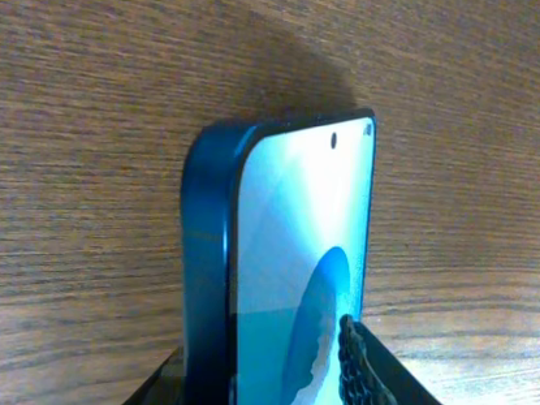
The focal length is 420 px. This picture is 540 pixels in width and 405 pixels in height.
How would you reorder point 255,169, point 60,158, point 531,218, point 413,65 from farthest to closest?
point 531,218, point 413,65, point 60,158, point 255,169

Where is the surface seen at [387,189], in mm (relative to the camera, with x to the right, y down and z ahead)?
(35, -4, 126)

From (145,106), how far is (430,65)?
0.267 ft

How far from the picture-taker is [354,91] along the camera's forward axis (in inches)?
4.50

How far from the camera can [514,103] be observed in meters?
0.138

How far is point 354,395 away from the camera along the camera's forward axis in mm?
85

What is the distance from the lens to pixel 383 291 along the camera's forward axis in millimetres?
135

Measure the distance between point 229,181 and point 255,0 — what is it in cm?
5.4

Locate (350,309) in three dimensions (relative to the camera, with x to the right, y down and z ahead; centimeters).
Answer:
(2.1, 2.7, 10.7)

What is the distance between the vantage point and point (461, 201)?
0.456 feet

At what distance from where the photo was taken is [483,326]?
159mm

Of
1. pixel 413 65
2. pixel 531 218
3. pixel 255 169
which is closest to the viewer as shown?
pixel 255 169

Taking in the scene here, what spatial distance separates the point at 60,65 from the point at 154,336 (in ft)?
0.223

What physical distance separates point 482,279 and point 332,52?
101 millimetres

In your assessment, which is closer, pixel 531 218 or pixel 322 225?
pixel 322 225

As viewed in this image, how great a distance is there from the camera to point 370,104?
0.384 feet

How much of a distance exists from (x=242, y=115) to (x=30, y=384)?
0.081 meters

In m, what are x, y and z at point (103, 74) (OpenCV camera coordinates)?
(-0.036, -0.027, 0.091)

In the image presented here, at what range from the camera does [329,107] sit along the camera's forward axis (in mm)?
113

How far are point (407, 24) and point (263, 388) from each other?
0.329ft

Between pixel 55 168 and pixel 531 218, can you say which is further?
pixel 531 218

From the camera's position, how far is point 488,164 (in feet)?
0.458

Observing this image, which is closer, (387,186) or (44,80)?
(44,80)
